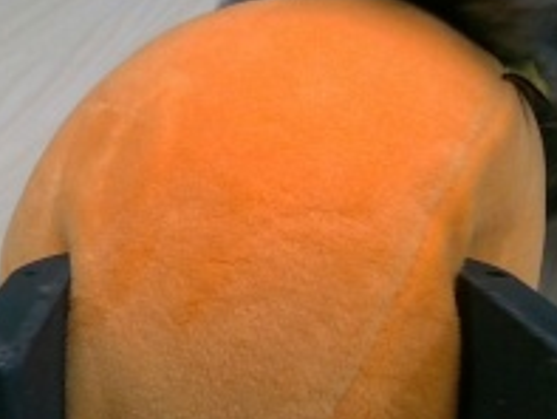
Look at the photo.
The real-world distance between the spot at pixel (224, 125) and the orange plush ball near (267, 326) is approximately 1 in.
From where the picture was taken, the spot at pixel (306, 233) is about 3 in away.
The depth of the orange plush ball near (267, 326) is 3 in.
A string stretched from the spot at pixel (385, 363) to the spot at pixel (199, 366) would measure 1 in.
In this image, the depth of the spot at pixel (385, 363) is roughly 3 in.
